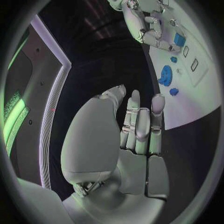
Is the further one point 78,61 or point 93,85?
point 78,61

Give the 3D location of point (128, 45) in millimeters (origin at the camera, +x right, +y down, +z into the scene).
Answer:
(290, -1005, 936)

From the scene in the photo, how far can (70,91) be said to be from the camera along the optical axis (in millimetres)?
1028

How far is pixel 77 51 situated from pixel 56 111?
1.318m

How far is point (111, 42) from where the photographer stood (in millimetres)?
1106

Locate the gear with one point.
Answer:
(166, 73)

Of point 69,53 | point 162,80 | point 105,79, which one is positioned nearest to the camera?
point 162,80

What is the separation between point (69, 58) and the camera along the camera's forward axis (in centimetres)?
132.6

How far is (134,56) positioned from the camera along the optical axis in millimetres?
829

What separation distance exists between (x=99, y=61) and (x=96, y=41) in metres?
0.524

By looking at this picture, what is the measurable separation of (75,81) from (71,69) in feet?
1.806

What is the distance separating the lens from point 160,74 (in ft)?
0.762

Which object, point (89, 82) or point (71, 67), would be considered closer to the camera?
point (89, 82)

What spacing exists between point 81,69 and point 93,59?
0.297 m

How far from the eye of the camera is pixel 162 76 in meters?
0.184

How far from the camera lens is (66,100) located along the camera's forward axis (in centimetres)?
100.3

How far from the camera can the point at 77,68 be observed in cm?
120.0

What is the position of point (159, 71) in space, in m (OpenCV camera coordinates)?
(0.226, -0.154, 0.232)
